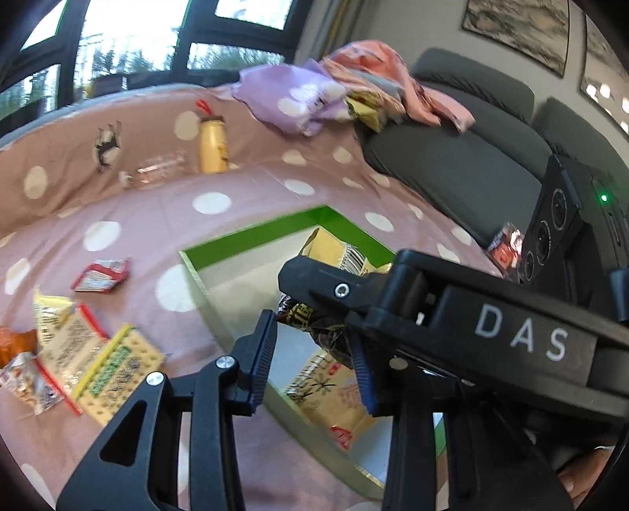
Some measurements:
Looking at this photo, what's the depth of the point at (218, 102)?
It's roughly 46.4 cm from the lens.
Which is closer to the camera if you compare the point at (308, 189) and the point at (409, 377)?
the point at (409, 377)
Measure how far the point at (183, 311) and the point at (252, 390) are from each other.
20.1 cm
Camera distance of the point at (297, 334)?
Its depth is about 24.2 cm.
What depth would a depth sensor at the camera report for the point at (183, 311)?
Estimated at 22.8 cm.
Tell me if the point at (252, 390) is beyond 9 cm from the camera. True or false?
false
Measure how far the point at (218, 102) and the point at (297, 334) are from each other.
About 54.6 cm.
